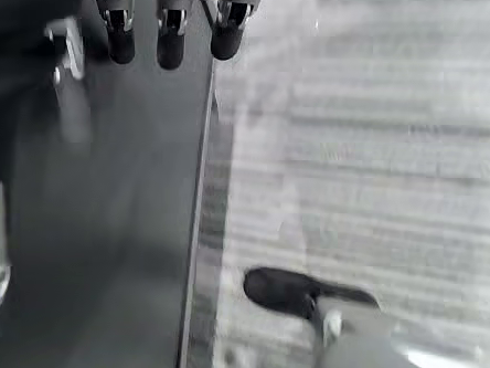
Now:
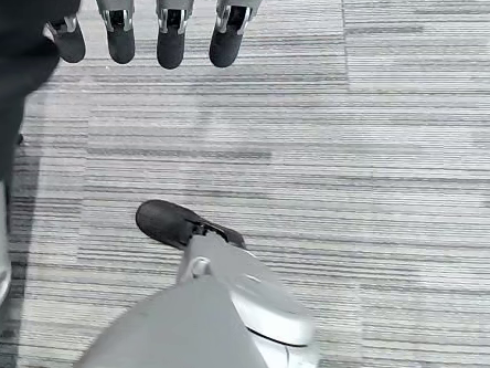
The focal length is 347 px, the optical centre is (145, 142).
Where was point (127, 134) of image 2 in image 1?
[344, 105]
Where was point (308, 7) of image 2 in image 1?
out of view
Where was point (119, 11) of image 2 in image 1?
on the gripper
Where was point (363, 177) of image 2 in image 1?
out of view
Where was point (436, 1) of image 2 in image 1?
out of view
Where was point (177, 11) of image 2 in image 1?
on the gripper
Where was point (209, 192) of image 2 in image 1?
[452, 179]
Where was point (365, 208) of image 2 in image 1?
out of view
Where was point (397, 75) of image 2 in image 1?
out of view
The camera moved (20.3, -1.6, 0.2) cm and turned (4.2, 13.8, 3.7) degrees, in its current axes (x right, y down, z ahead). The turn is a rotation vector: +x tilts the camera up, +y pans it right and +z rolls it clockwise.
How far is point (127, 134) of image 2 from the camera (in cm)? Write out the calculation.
Match in image 1: (344, 105)
Lens distortion: small
Without the rotation = (344, 105) rotated by (-4.2, -13.8, -3.7) degrees = (242, 124)
Shift in x = 242 - 127 = 115 px
Pixels from centre = 242 - 145 = 97 px
Depth = (focal length * move right - pixels from centre * move ahead) / shift = (347 * 20.3 - 97 * 0.2) / 115 = (7044.1 - 19.4) / 115 = 7024.7 / 115 = 61.1 cm
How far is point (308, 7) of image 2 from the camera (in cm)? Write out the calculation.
Match in image 1: out of view, so can't triangulate
Depth ~ 61.7 cm
